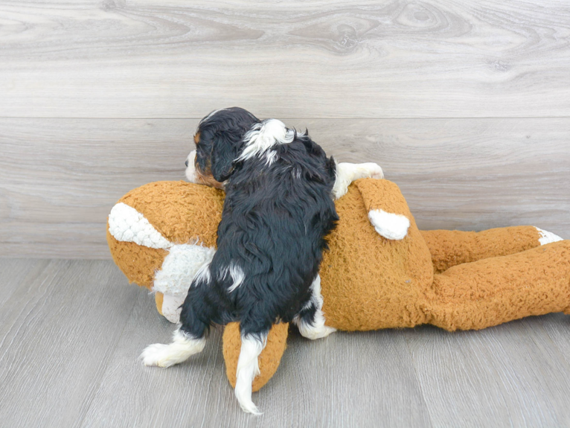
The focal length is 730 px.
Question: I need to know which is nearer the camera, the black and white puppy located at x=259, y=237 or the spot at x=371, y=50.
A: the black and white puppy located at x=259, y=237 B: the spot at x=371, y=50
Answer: A

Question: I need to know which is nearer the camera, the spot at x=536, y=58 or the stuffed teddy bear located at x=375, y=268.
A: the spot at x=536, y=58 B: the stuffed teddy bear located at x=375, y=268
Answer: B

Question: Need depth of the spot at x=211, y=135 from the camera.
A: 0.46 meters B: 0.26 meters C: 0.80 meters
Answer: C

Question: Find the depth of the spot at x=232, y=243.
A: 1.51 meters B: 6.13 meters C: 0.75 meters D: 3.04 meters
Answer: C

